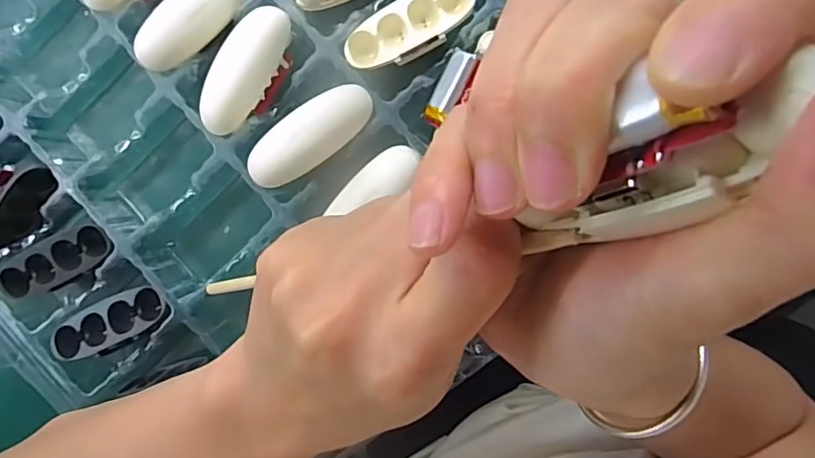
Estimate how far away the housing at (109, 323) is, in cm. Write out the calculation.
Endpoints: (53, 352), (162, 298)
Physical size: about 6.2 cm
Apparent size = sqrt((162 - 53)^2 + (352 - 298)^2) = 122 px
Focal length: about 550 px
Depth = focal length * physical size / apparent size = 550 * 6.2 / 122 = 28.0 cm
